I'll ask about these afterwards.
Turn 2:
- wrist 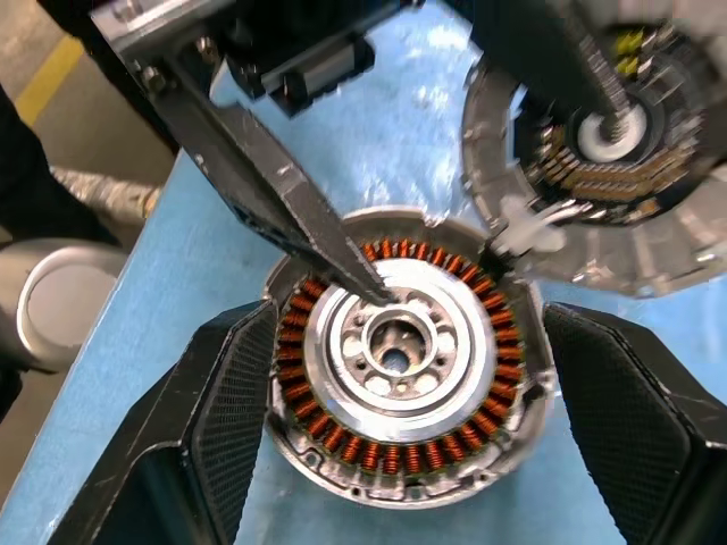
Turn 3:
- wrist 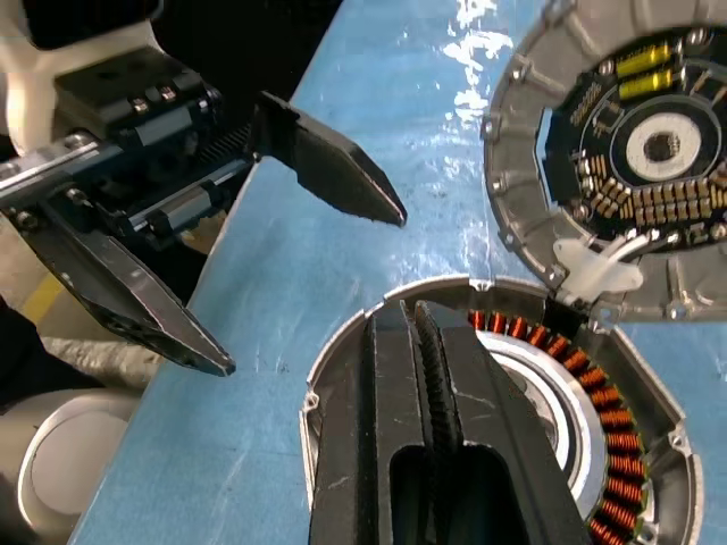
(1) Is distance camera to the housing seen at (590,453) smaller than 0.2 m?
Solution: yes
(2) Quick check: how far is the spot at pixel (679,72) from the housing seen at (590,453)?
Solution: 0.095 m
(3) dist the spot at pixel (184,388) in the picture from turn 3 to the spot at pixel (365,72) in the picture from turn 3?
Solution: 0.279 m
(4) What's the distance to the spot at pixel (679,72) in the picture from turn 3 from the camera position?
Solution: 0.107 m
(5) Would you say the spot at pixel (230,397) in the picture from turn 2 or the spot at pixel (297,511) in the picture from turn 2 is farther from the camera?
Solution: the spot at pixel (297,511) in the picture from turn 2
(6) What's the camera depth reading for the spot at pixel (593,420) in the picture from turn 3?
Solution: 0.115 m
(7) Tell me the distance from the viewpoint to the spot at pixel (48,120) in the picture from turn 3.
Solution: 0.148 m
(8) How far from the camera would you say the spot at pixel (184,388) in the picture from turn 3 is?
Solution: 0.175 m
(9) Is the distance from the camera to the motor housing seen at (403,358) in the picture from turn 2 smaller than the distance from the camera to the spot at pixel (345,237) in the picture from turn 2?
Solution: no
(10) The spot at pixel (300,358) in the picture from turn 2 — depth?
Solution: 0.141 m
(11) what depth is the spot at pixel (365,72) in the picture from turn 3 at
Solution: 0.350 m
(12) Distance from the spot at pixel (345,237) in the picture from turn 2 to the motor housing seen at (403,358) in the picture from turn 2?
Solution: 0.069 m
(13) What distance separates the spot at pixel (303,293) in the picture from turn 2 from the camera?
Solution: 0.152 m
